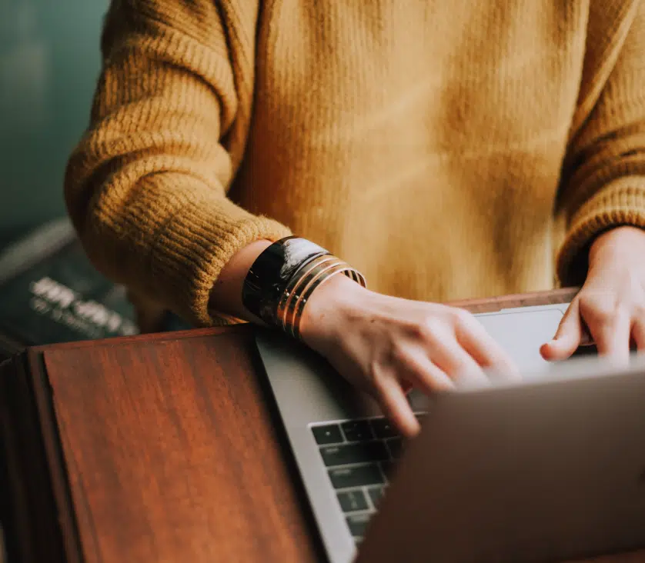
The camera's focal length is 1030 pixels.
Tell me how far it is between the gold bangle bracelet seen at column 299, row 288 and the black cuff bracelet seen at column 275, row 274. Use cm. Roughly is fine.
Between the gold bangle bracelet seen at column 299, row 288 and the black cuff bracelet seen at column 275, row 274, the distance is 2 centimetres.

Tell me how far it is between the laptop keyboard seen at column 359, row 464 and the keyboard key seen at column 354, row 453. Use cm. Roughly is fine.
Between the laptop keyboard seen at column 359, row 464 and the keyboard key seen at column 354, row 453, the distance is 1 centimetre.

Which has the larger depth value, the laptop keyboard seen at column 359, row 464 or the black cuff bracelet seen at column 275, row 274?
From the camera's viewpoint, the farther of the laptop keyboard seen at column 359, row 464 and the black cuff bracelet seen at column 275, row 274 is the black cuff bracelet.

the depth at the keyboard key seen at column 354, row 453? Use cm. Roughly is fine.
The estimated depth of the keyboard key seen at column 354, row 453 from the camera is 63 centimetres.

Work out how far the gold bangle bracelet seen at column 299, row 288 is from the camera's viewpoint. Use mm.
The range from the camera to the gold bangle bracelet seen at column 299, row 288 is 730 millimetres.

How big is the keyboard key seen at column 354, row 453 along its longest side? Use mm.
The true length of the keyboard key seen at column 354, row 453, not its pixel size, is 39 millimetres.

